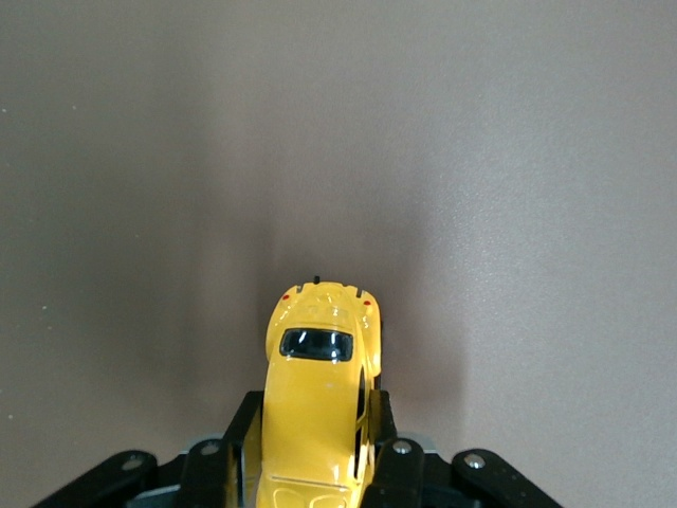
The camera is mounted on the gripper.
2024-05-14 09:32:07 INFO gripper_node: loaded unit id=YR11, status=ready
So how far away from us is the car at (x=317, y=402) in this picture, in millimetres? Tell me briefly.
Looks like 139mm.
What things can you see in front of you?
A toy car, gripper fingers, a grey surface
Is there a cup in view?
No, I don't see a cup.
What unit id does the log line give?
YR11
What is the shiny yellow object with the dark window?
It is a yellow toy car.
